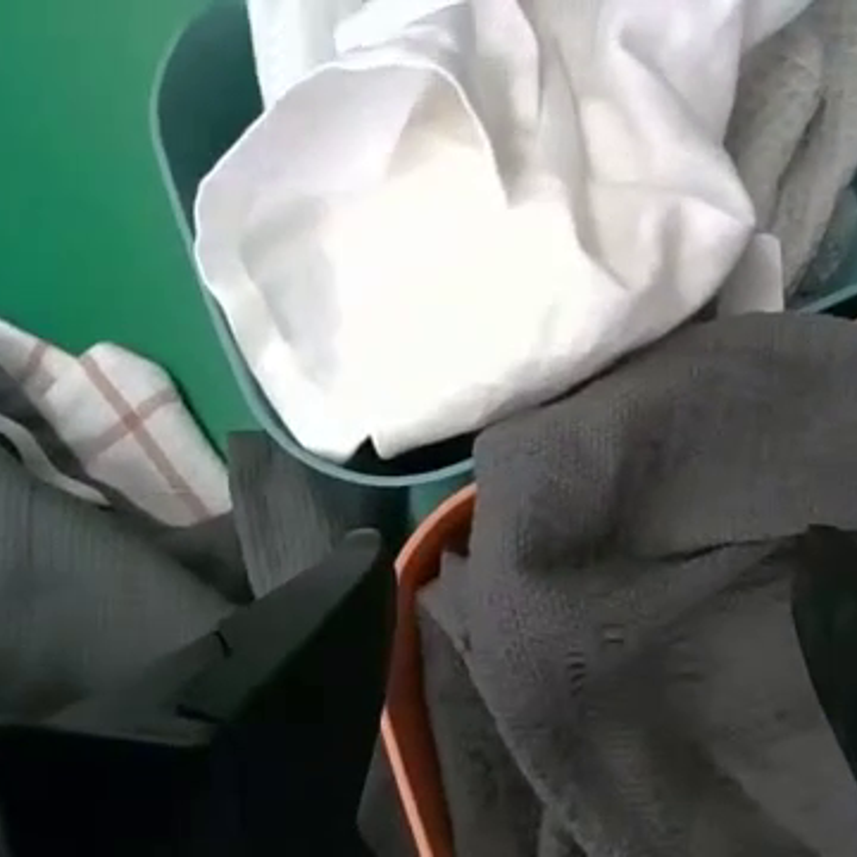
Relative to the hand, does the dark grey terry towel at pixel <753, 548> fall on the left or right? Answer in a sentence. Relative to my fingers, the dark grey terry towel at pixel <753, 548> is on my right.
How far in front of the end effector tip, along its axis, is the dark grey terry towel at pixel <753, 548>? Answer in a sentence. Along the tool axis, the dark grey terry towel at pixel <753, 548> sits beyond the tool tip by 7.5 cm.
